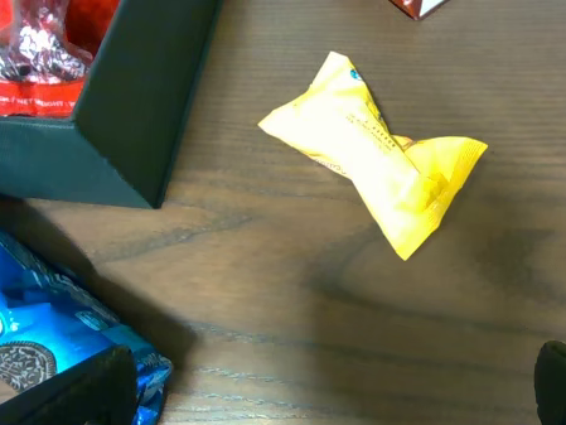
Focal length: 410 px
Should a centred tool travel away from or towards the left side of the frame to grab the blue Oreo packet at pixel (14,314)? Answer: towards
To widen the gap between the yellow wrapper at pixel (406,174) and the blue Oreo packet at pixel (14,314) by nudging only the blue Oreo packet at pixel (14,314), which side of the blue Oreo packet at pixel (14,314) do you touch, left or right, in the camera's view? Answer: right
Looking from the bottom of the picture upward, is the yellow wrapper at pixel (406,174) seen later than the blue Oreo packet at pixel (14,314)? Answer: yes
